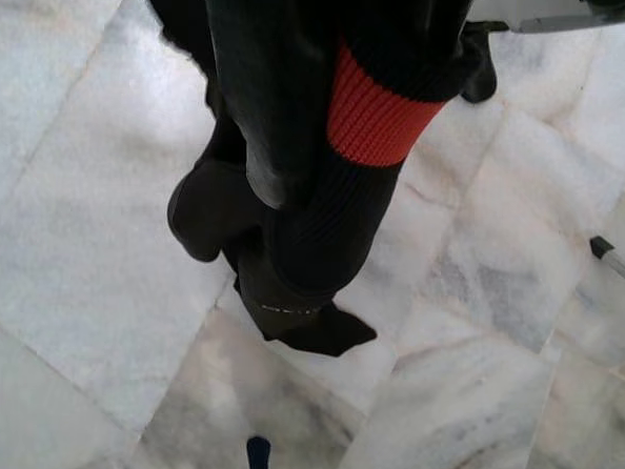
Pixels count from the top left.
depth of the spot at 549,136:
0.729m
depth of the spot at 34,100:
0.579m
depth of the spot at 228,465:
0.664m
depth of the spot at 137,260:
0.618m
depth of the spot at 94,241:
0.606m
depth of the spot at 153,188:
0.616m
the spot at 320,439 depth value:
0.689m
